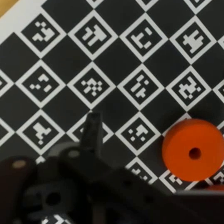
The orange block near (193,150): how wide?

My estimate is 37 mm.

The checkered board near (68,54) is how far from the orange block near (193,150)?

roughly 92 mm

